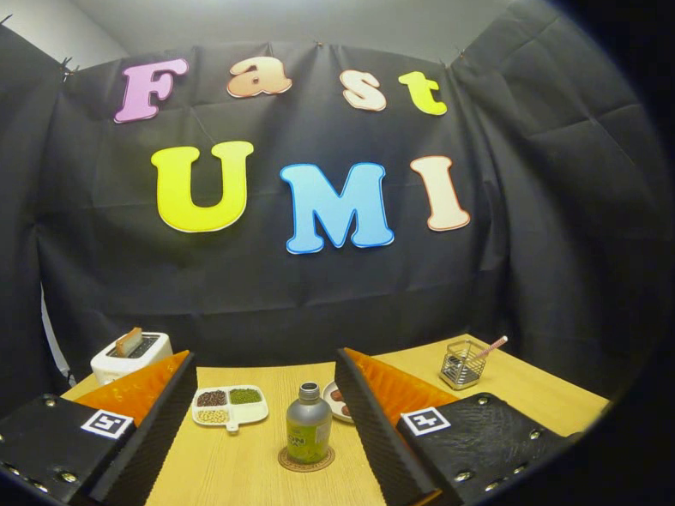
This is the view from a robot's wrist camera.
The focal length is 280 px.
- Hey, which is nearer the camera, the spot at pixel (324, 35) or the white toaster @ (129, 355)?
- The white toaster @ (129, 355)
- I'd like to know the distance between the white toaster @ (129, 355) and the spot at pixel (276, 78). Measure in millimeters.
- Approximately 1028 millimeters
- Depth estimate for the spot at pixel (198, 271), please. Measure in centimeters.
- Approximately 67.7 centimeters
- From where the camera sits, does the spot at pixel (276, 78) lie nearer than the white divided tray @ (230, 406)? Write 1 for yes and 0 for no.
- 0
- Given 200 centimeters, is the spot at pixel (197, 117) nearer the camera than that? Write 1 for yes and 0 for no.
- 1
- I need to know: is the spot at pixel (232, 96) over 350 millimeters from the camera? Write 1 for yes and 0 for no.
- 1
